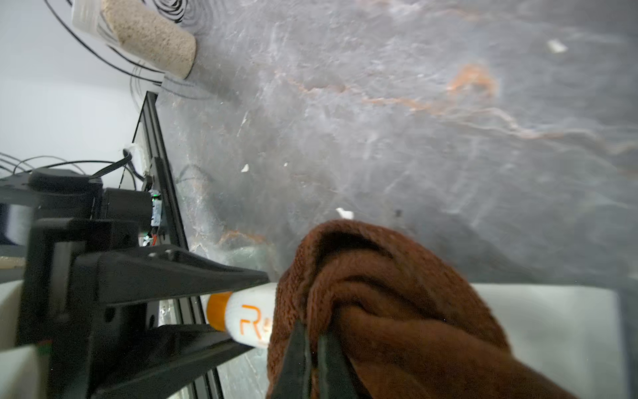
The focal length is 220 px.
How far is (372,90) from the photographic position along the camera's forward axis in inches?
5.08

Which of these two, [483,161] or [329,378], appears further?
[483,161]

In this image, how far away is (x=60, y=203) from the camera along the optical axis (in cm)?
23.9

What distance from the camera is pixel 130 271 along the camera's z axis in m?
0.101

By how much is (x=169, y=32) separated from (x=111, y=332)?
13.72 inches

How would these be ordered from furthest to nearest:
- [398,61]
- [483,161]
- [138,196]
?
[138,196]
[398,61]
[483,161]

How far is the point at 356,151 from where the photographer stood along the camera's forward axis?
5.19 inches

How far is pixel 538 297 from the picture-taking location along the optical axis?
0.078m

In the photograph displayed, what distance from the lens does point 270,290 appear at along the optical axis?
4.58 inches

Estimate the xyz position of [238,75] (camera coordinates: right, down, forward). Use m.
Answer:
(-0.080, -0.122, 0.237)

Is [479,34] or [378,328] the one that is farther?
[479,34]

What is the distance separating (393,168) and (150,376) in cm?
14.8

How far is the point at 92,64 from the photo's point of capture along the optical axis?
42.8 centimetres

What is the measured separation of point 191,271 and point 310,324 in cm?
7.0

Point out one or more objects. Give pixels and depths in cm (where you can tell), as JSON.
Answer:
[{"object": "tube", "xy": [248, 317], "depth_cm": 11.3}, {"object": "cloth", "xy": [397, 293]}]

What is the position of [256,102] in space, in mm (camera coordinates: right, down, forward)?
(-53, -83, 208)

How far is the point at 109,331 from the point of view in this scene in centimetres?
10.3

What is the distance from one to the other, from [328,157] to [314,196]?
0.085 ft
